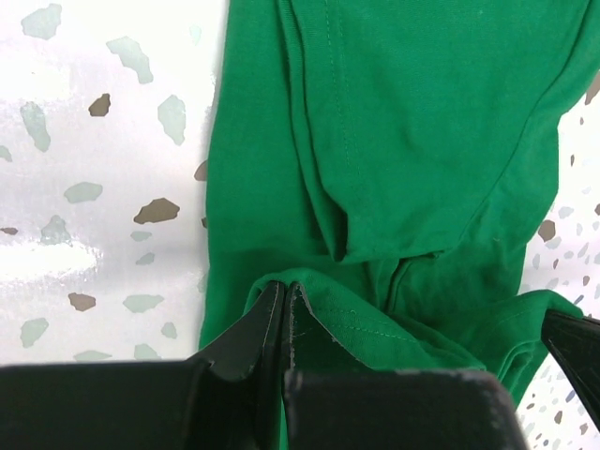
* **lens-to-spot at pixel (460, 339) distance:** 20 centimeters
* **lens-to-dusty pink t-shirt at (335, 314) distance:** No dusty pink t-shirt in this image
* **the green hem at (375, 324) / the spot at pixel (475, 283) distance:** 12 centimeters
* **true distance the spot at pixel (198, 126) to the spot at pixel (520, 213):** 20 centimeters
